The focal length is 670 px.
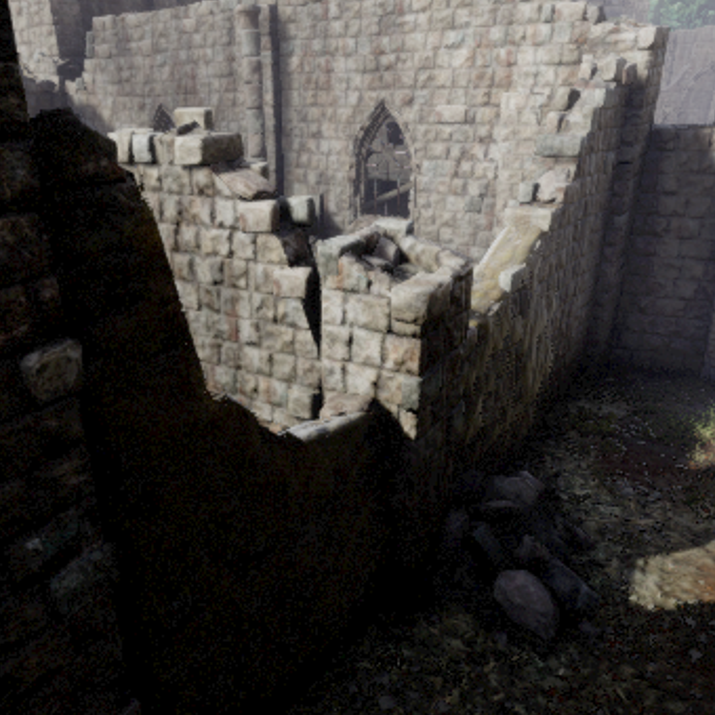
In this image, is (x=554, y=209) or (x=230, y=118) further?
(x=230, y=118)

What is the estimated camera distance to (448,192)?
17.5 metres

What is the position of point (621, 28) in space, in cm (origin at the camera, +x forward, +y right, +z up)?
(1427, 527, 665)

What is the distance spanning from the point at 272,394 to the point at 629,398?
377 inches

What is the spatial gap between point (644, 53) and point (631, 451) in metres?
7.97

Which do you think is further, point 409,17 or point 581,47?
point 409,17

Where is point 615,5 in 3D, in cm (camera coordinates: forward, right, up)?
(6513, 2348, 3249)

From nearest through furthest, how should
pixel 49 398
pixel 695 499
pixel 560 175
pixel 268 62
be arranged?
1. pixel 49 398
2. pixel 695 499
3. pixel 560 175
4. pixel 268 62

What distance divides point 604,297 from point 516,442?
5.26m

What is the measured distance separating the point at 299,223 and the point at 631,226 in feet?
33.7

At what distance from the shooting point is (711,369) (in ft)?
54.6

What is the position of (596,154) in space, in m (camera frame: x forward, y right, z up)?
(13.65, 4.60, 3.95)

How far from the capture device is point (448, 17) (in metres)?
16.2

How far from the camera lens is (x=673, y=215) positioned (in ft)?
52.7

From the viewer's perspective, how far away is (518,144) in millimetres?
16203

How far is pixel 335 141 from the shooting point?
18.8 meters

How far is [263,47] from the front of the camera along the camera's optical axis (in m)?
18.6

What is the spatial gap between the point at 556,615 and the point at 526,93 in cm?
1170

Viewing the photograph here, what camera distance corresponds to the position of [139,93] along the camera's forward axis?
22114 mm

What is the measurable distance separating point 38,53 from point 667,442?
24.1m

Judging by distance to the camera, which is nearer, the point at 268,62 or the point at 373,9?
the point at 373,9

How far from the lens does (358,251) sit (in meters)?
8.13

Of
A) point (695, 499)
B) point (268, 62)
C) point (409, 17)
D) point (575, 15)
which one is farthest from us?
point (268, 62)
